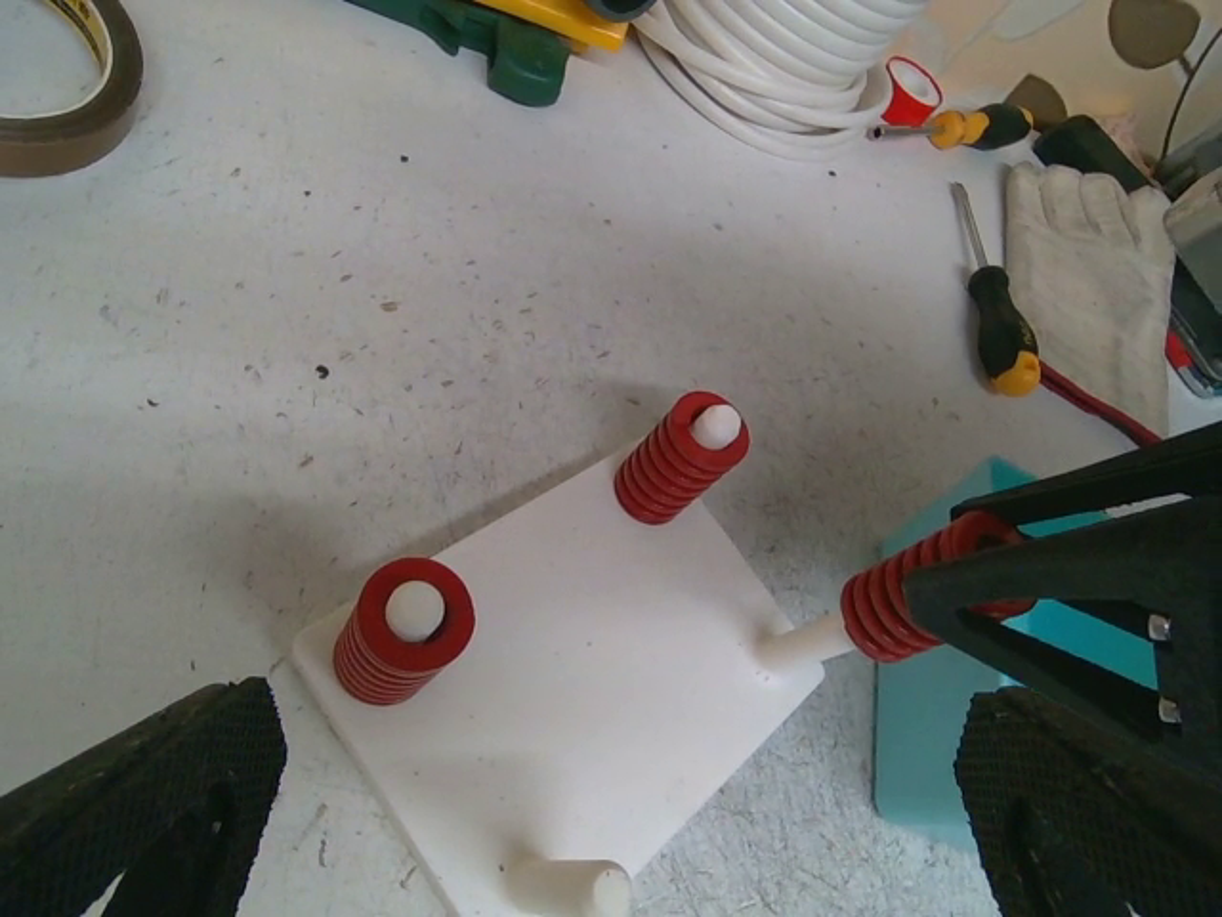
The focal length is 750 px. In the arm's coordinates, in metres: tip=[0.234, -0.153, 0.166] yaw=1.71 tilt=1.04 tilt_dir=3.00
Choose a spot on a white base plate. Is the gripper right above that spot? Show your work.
White base plate: pixel (608, 696)
Going straight down, the gripper lands at: (411, 825)
Offset right in the picture ≈ 0.061 m
Offset up in the picture ≈ 0.043 m
Picture right, in the arm's axes = (cos(yaw), sin(yaw)) = (cos(1.71), sin(1.71)) = (-0.139, 0.990)
Picture up, in the arm's axes = (-sin(yaw), cos(yaw)) = (-0.990, -0.139)
Move = offset right × picture right + offset up × picture up = 0.061 × (-0.139, 0.990) + 0.043 × (-0.990, -0.139) = (-0.051, 0.054) m
Target = tip + move = (0.234, -0.153) + (-0.051, 0.054) = (0.183, -0.099) m
Length of the move = √((-0.051)² + 0.054²) = 0.074 m
Lined up (within 0.02 m)? 0.074 ≥ 0.02, so no
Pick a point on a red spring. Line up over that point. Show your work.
Red spring: pixel (669, 469)
Going straight down, the gripper lands at: (411, 825)
Offset right in the picture ≈ 0.064 m
Offset up in the picture ≈ 0.112 m
Picture right, in the arm's axes = (cos(yaw), sin(yaw)) = (cos(1.71), sin(1.71)) = (-0.139, 0.990)
Picture up, in the arm's axes = (-sin(yaw), cos(yaw)) = (-0.990, -0.139)
Move = offset right × picture right + offset up × picture up = 0.064 × (-0.139, 0.990) + 0.112 × (-0.990, -0.139) = (-0.120, 0.048) m
Target = tip + move = (0.234, -0.153) + (-0.120, 0.048) = (0.114, -0.105) m
Length of the move = √((-0.120)² + 0.048²) = 0.129 m
Lined up before moving (within 0.02 m)? 0.129 ≥ 0.02, so no
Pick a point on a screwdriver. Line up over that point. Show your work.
Screwdriver: pixel (1007, 348)
Going straight down, the gripper lands at: (411, 825)
Offset right in the picture ≈ 0.309 m
Offset up in the picture ≈ 0.268 m
Picture right, in the arm's axes = (cos(yaw), sin(yaw)) = (cos(1.71), sin(1.71)) = (-0.139, 0.990)
Picture up, in the arm's axes = (-sin(yaw), cos(yaw)) = (-0.990, -0.139)
Move = offset right × picture right + offset up × picture up = 0.309 × (-0.139, 0.990) + 0.268 × (-0.990, -0.139) = (-0.308, 0.269) m
Target = tip + move = (0.234, -0.153) + (-0.308, 0.269) = (-0.074, 0.116) m
Length of the move = √((-0.308)² + 0.269²) = 0.409 m
Lined up before moving (within 0.02 m)? 0.409 ≥ 0.02, so no
